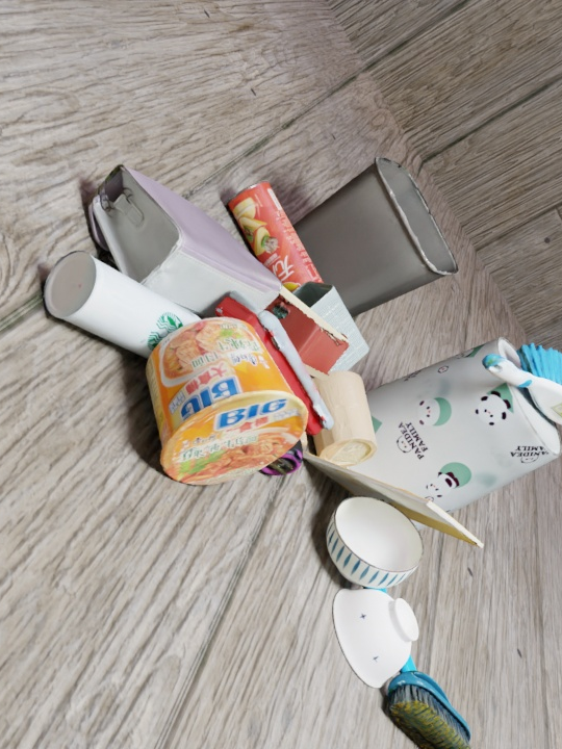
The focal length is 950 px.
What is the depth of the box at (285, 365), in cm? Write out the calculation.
Edges: (228, 293), (332, 426)
Actual span ≈ 19.1 cm
Apparent span = √((332 - 228)² + (426 - 293)²) = 169 px
Distance = focal length × actual span / apparent span = 950 × 19.1 / 169 = 107.4 cm
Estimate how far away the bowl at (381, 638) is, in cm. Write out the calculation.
Edges: (376, 589), (376, 688)
Actual span ≈ 11.4 cm
Apparent span = 688 - 589 = 99 px
Distance = focal length × actual span / apparent span = 950 × 11.4 / 99 = 109.4 cm
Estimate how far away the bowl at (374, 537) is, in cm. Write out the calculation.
Edges: (326, 543), (422, 543)
Actual span ≈ 11.5 cm
Apparent span = 422 - 326 = 96 px
Distance = focal length × actual span / apparent span = 950 × 11.5 / 96 = 113.8 cm
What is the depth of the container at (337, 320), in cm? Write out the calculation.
Edges: (309, 282), (350, 370)
Actual span ≈ 13.2 cm
Apparent span = √((350 - 309)² + (370 - 282)²) = 97 px
Distance = focal length × actual span / apparent span = 950 × 13.2 / 97 = 129.3 cm
